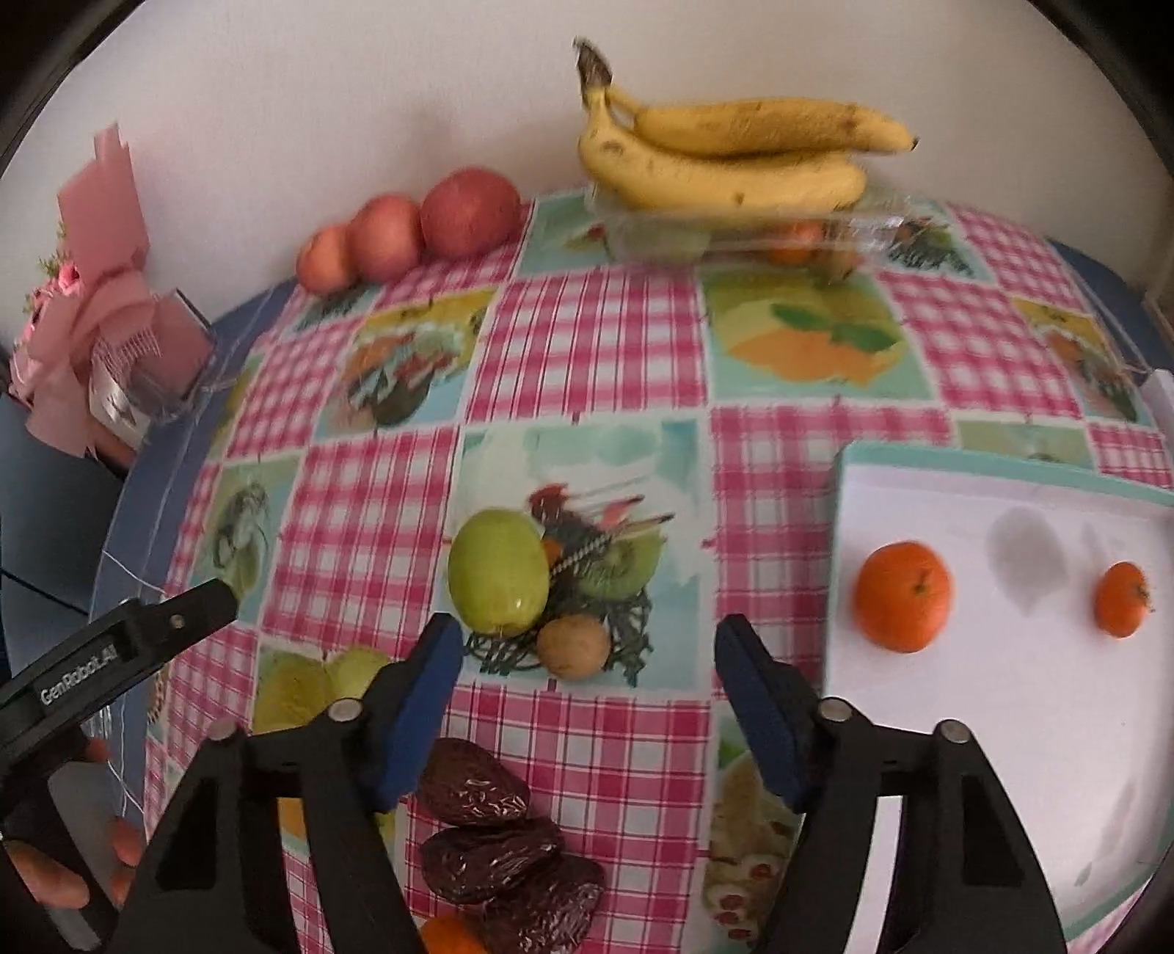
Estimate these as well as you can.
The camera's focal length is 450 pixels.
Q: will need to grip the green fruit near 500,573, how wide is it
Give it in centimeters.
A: around 3.8 centimetres
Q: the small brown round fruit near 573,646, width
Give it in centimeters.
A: around 2.6 centimetres
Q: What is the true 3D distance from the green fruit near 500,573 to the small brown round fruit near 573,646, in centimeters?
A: around 3.6 centimetres
